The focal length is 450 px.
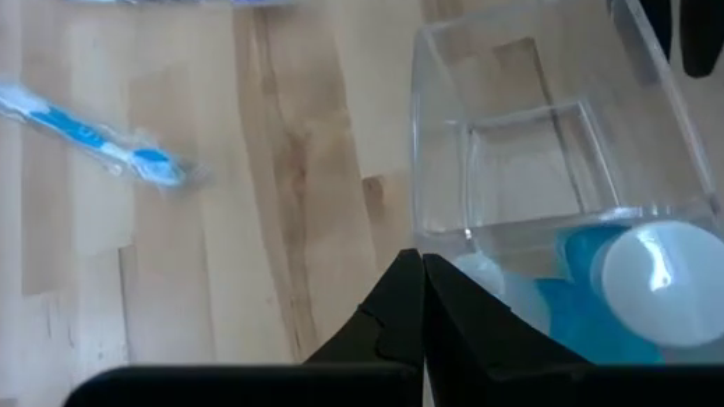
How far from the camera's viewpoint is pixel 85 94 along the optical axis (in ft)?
0.913

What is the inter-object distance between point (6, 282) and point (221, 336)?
0.519 feet

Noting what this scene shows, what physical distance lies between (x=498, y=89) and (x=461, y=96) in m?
0.016

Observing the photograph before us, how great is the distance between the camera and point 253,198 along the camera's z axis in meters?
0.226

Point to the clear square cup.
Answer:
(551, 147)

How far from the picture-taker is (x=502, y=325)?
0.227ft

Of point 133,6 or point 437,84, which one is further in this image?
point 133,6

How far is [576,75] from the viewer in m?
0.179

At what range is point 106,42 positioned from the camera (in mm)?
278

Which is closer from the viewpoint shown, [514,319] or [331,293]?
[514,319]

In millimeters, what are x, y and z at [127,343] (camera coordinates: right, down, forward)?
(-122, 73, 241)

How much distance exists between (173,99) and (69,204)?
90mm

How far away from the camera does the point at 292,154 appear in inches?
8.73

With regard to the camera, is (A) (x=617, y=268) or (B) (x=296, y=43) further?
(B) (x=296, y=43)

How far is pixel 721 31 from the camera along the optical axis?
11.8cm

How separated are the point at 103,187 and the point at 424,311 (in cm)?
24.0

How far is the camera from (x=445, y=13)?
20.4cm

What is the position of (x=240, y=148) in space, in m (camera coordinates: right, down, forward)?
(-0.062, -0.028, 0.233)
